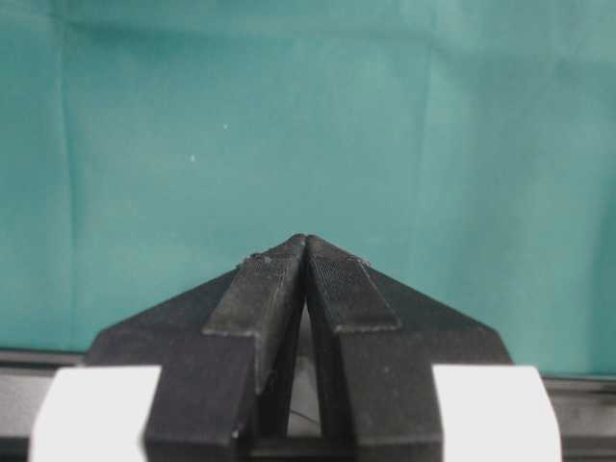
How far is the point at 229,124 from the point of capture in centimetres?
38.9

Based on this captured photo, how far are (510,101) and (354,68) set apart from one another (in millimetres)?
102

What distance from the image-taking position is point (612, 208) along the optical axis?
408mm

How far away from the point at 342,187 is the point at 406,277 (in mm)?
77

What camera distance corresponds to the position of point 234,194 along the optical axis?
399mm

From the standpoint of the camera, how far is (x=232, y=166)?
39.5cm

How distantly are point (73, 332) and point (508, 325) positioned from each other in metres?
0.300

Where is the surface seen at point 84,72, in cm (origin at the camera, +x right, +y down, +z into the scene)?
(-13.2, -9.6, 37.9)

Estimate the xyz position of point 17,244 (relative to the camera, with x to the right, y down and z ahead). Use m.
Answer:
(-0.184, 0.012, 0.403)

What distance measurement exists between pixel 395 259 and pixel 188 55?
0.188 m

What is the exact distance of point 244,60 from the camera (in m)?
0.380

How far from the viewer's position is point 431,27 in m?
0.378

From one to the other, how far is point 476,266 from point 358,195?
0.312 ft

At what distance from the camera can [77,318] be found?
416 millimetres

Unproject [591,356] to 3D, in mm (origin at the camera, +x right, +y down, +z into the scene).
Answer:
(209, 92, 432)

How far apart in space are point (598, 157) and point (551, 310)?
0.355 ft

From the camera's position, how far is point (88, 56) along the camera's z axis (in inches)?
14.83

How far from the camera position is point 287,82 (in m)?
0.384
